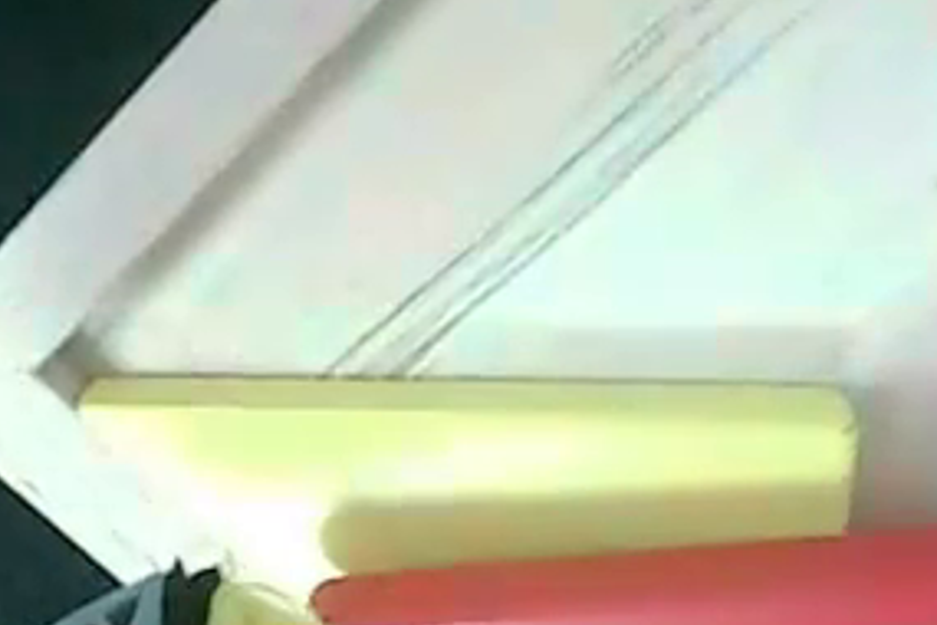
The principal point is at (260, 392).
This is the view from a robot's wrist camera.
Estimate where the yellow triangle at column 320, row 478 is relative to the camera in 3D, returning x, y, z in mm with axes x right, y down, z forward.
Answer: (6, 8, 139)
